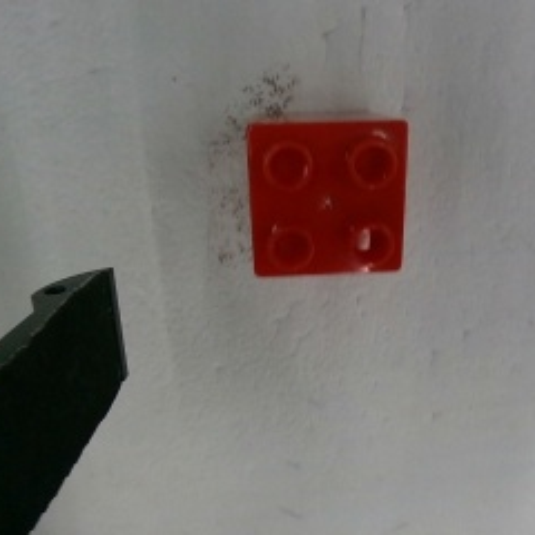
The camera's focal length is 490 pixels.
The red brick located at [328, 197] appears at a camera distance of 11.7 cm.
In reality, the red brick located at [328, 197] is 3.7 cm wide.
